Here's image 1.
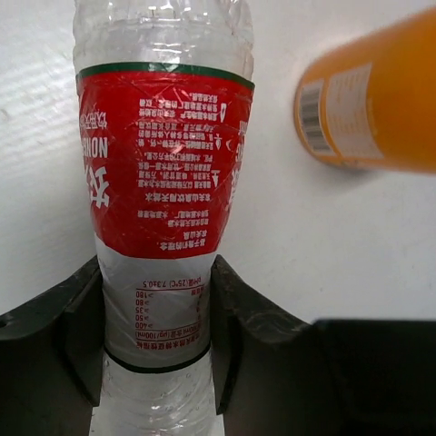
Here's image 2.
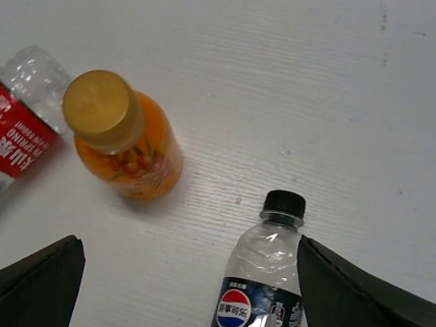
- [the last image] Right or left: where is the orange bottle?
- Left
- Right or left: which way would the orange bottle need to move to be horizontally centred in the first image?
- Left
